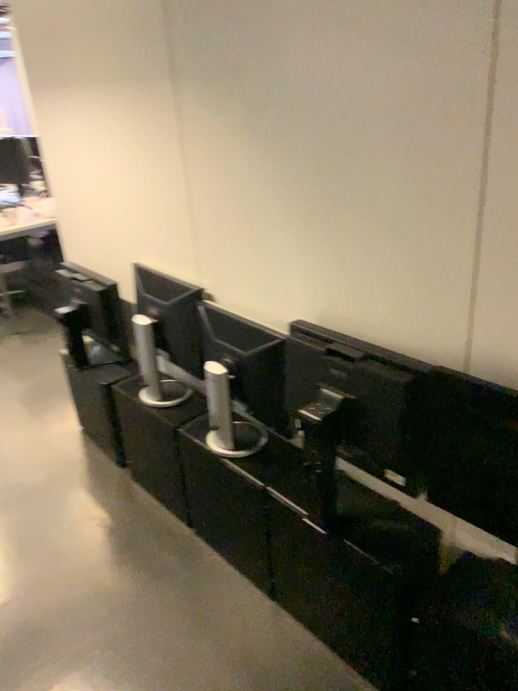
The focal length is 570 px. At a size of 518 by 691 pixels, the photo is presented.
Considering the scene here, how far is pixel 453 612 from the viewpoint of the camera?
1.26 meters

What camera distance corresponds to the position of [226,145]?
164 centimetres

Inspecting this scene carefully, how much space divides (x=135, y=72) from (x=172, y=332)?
33.8 inches

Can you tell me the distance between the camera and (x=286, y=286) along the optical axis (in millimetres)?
1646

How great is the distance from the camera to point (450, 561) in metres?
1.42

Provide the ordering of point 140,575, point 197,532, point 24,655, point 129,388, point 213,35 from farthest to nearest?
point 129,388, point 197,532, point 140,575, point 24,655, point 213,35

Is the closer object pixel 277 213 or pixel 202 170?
pixel 277 213

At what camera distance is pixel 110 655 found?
1.72 metres

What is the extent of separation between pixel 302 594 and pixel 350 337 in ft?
2.66

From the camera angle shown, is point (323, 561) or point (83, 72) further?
point (83, 72)

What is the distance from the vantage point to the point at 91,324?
96.8 inches

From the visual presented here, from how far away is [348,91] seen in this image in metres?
1.26

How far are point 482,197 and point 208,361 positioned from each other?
3.23 feet

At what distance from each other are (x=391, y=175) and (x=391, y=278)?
235 millimetres

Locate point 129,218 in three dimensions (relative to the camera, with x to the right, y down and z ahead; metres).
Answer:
(-0.49, -0.46, 2.20)

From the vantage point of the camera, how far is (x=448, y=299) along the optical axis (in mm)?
1247

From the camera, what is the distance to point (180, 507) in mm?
2223

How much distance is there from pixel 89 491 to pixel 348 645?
51.2 inches

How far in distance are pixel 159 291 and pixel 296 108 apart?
918 mm

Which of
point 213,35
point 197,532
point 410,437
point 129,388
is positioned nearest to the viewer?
point 410,437

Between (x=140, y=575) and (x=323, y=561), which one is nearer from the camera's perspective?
(x=323, y=561)

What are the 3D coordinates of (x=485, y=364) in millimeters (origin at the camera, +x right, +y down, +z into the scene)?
(487, 57, 1228)

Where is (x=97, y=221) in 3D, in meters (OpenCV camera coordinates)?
(-0.68, -0.49, 2.43)
